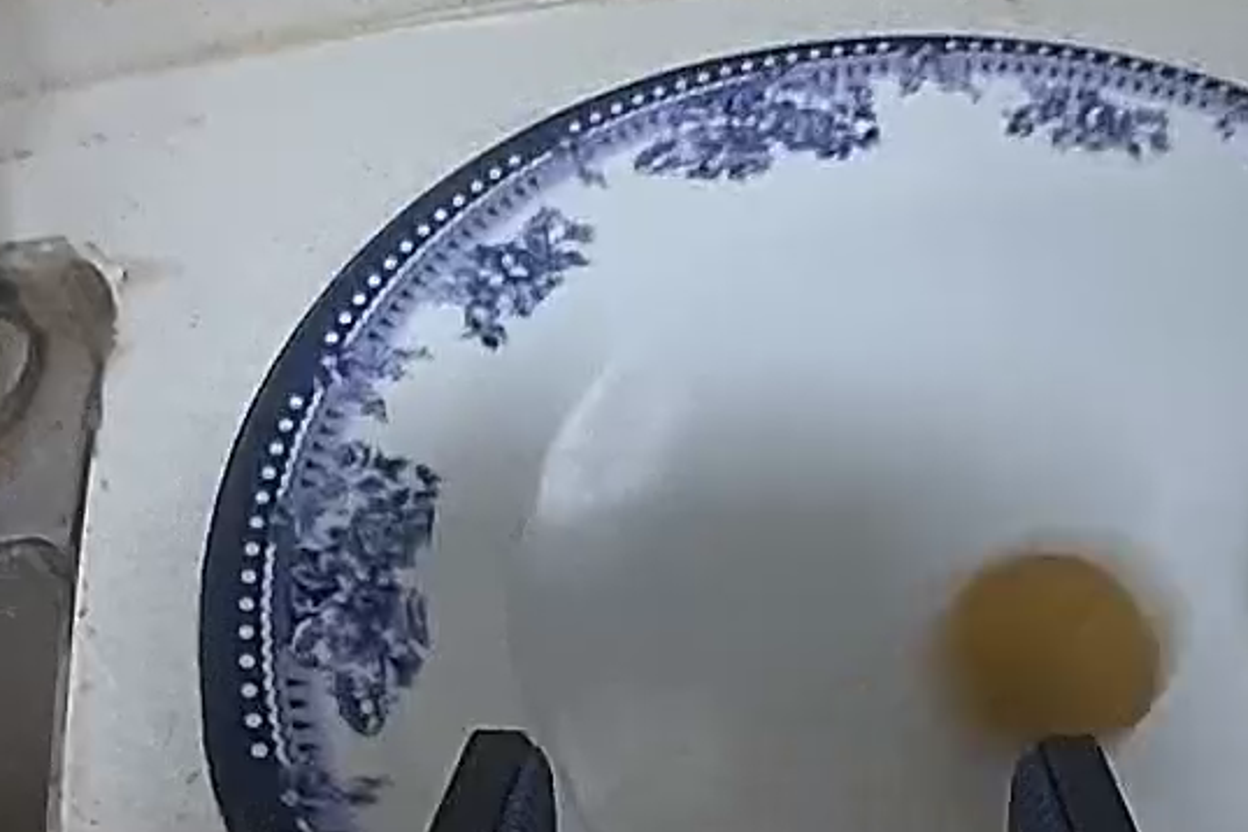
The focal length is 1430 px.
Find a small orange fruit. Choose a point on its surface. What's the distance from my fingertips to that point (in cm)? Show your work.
Where the fingertips would meet: at (776, 781), depth ≈ 13.1 cm
Small orange fruit: at (1049, 647), depth ≈ 17.5 cm
Forward = object depth - fingertip depth = 17.5 - 13.1 = 4.4 cm
Right of the fingertips ≈ 3.4 cm
Down from the fingertips ≈ -0.5 cm
Total distance = √(forward² + right² + down²) = √(4.4² + 3.4² + (-0.5)²) = 5.6 cm
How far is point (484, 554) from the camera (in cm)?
18.5
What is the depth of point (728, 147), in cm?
23.8
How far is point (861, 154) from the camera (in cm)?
24.1
